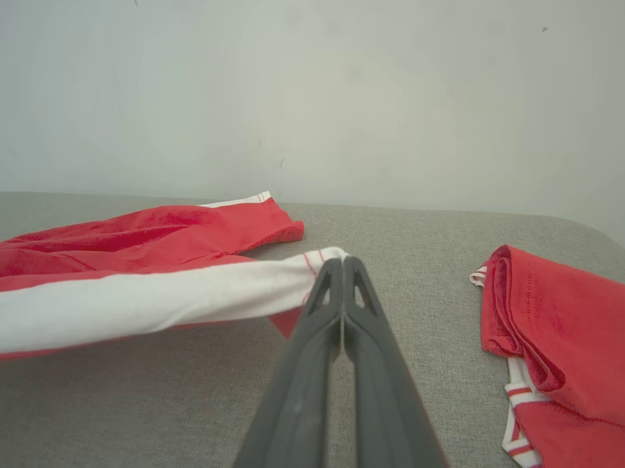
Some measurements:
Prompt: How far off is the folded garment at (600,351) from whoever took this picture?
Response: about 185 mm

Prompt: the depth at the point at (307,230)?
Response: about 371 mm

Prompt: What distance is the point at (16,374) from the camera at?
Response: about 239 mm

